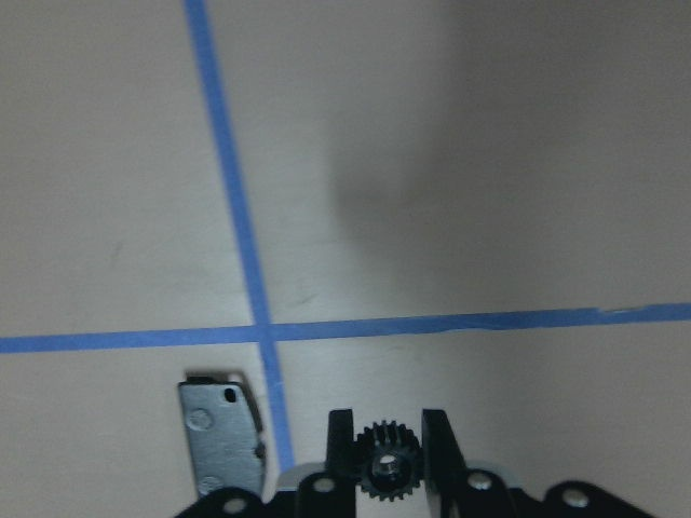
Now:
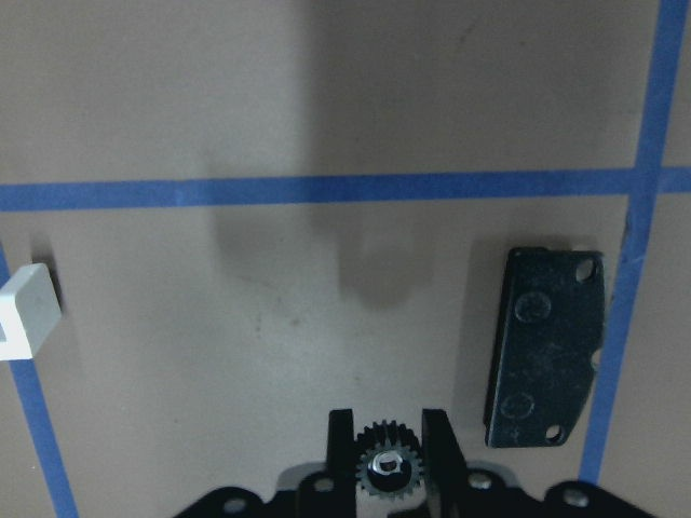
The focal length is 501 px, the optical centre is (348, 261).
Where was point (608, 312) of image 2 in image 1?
[266, 418]
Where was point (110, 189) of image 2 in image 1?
out of view
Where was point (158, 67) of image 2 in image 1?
out of view
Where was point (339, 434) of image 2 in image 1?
on the gripper
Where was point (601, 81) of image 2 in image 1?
[213, 275]
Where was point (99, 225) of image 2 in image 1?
out of view
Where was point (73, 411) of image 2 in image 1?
out of view
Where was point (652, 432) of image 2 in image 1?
hidden
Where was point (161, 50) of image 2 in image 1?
out of view
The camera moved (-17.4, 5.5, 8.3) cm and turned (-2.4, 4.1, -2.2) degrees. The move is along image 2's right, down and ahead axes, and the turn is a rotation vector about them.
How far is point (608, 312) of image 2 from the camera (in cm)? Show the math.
Match in image 1: (266, 418)
Lens distortion: small
Corrected for the turn = (266, 418) rotated by (2.4, -4.1, 2.2) degrees = (224, 393)
Disparity in x = 224 − 608 = -384 px
Pixels from centre = 224 − 348 = -124 px
Depth = (focal length × move right − pixels from centre × move ahead) ÷ disparity = (501 × (-17.4) − (-124) × 8.3) ÷ (-384) = (-8717.4 − (-1029.2)) ÷ (-384) = -7688.2 ÷ (-384) = 20.0 cm
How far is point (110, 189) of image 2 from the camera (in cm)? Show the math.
Match in image 1: out of view, so can't triangulate
Depth by eye ≈ 17.4 cm
